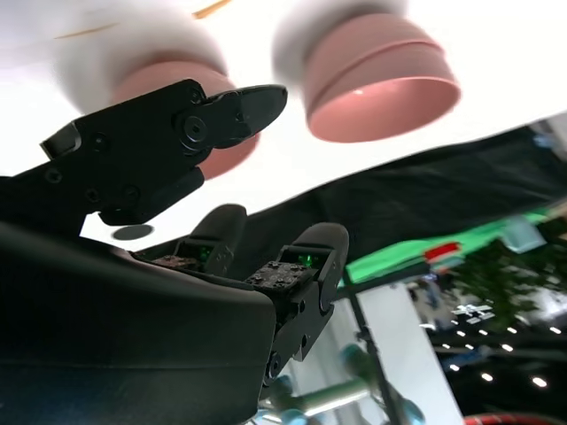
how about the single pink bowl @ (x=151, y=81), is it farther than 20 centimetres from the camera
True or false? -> true
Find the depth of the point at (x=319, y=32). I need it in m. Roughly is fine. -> approx. 0.27 metres
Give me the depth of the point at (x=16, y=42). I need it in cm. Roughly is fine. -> approx. 20 centimetres
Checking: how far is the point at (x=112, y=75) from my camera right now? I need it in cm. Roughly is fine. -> approx. 24 centimetres
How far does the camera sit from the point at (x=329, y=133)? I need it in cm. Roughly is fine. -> approx. 32 centimetres
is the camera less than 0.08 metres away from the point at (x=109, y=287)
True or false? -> true
